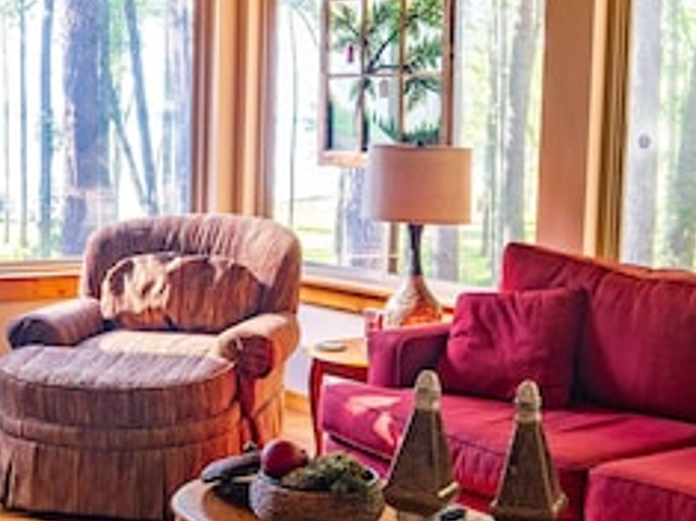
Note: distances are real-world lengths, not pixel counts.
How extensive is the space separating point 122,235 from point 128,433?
120 cm

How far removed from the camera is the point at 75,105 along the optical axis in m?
5.58

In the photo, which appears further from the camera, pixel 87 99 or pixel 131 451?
pixel 87 99

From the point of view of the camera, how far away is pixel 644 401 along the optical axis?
3824mm

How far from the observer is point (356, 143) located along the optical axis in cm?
549

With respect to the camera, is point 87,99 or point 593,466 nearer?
point 593,466

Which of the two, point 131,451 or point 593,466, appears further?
point 131,451

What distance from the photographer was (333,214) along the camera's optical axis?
566cm

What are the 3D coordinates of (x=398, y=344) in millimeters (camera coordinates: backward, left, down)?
(-4098, -151, 261)

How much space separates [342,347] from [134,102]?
1.78 meters

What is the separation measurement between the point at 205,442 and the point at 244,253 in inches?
36.9

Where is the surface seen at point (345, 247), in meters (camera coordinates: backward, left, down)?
(-5.62, 0.02, -0.06)

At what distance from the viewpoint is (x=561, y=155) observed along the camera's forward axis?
4.61 metres

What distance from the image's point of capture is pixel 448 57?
512cm

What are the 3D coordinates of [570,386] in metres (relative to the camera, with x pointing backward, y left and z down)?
(-3.93, -0.65, 0.37)

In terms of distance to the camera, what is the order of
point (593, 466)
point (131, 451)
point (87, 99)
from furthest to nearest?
point (87, 99) > point (131, 451) > point (593, 466)

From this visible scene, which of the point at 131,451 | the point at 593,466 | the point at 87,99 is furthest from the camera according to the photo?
the point at 87,99

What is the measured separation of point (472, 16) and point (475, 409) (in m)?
1.86

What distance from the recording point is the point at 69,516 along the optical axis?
13.5 ft

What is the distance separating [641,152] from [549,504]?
7.65ft

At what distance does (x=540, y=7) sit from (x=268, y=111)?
5.17 ft

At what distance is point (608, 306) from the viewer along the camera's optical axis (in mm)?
3955

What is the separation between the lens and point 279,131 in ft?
19.3
